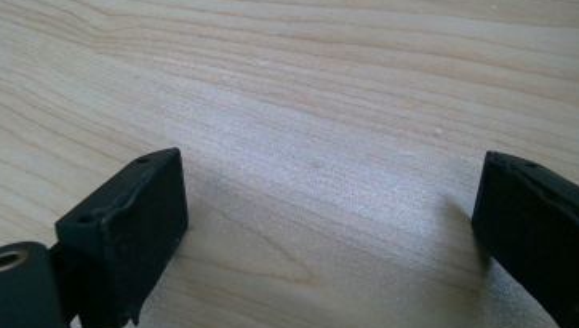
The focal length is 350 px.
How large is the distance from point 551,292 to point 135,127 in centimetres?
12.1

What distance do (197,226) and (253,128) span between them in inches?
1.41

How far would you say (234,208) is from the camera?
104mm

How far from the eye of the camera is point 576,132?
0.366 feet

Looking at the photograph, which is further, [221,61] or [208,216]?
[221,61]

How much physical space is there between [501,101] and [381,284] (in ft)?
0.25

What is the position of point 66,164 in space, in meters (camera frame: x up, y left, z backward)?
(0.000, 0.071, -0.113)

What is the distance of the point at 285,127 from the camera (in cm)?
11.6

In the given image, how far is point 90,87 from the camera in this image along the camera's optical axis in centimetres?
12.5

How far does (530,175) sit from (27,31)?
176 millimetres

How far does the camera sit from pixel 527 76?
0.12 metres

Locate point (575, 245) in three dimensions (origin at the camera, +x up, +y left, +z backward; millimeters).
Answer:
(-14, -51, -60)

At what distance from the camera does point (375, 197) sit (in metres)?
0.10

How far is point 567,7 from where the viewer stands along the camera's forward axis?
5.35 inches

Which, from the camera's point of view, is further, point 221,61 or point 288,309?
point 221,61

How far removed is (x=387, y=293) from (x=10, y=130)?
13.1 cm

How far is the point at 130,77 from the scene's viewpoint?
0.13m

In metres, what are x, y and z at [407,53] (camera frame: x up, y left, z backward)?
(0.041, -0.044, -0.127)

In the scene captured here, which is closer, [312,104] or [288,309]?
[288,309]

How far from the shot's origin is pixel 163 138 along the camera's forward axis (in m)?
0.12

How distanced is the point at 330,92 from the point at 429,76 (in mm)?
37
